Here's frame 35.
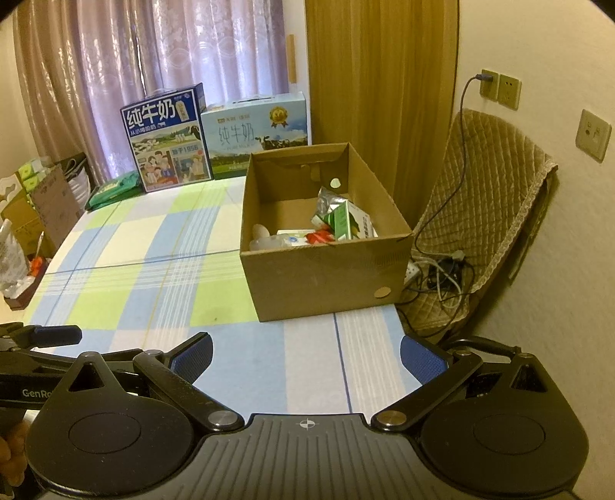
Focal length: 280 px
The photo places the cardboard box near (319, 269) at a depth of 35.4 cm.
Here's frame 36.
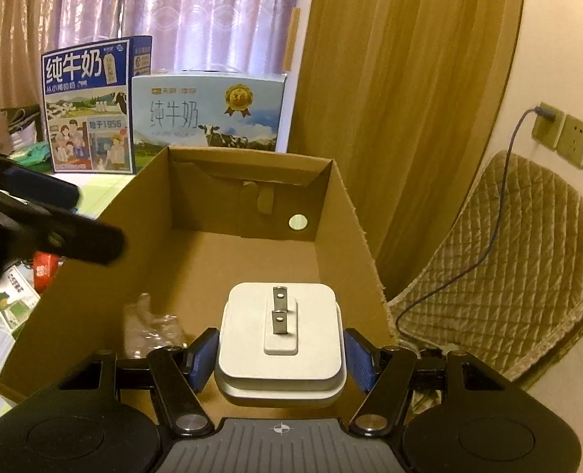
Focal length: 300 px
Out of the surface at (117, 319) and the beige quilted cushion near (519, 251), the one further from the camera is the beige quilted cushion near (519, 251).
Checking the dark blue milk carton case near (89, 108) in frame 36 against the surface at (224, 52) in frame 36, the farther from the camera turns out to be the surface at (224, 52) in frame 36.
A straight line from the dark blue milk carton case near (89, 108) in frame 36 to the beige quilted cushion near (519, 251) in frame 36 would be 86.2 cm long.
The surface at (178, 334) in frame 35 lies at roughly 40.1 cm from the camera.
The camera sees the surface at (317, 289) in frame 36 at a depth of 14.3 cm.
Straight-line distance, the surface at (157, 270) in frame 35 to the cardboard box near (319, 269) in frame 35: 34.5 cm.
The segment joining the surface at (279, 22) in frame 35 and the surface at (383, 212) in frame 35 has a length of 140.3 cm.
